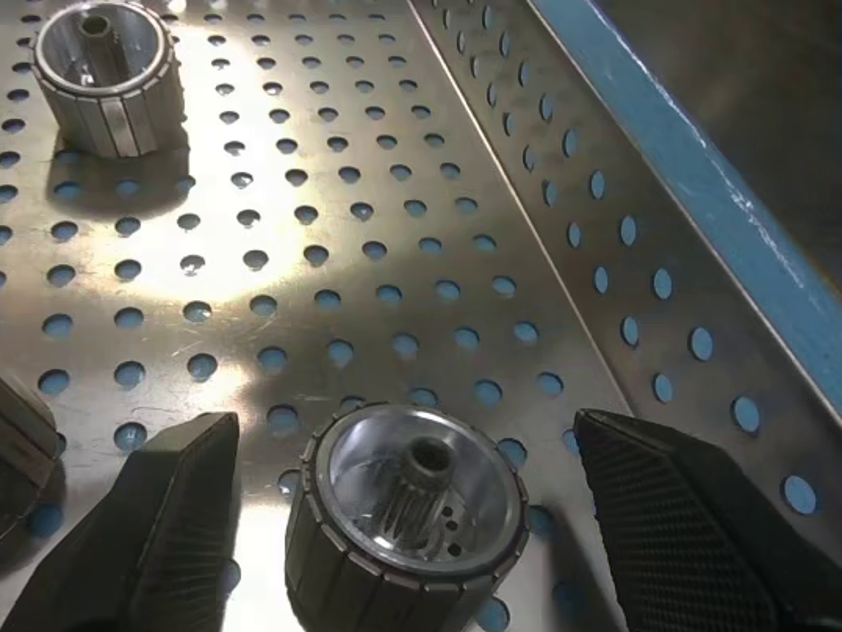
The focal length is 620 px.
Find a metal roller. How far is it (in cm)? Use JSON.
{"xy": [107, 66], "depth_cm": 15.4}
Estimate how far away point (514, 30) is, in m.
0.170
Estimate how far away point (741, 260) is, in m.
0.111
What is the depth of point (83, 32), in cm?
14.8
